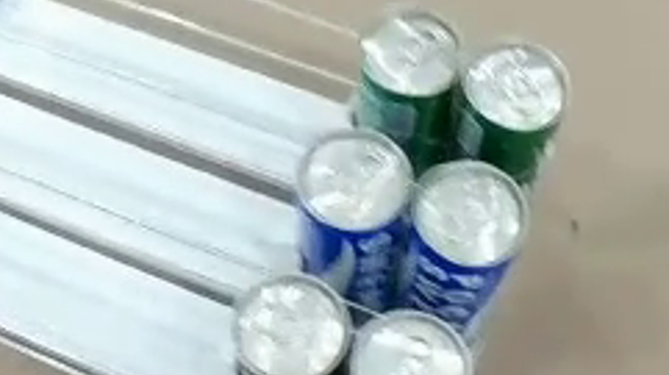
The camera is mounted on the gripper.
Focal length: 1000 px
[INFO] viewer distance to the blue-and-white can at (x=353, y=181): 446 mm
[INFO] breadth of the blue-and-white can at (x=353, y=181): 46 mm
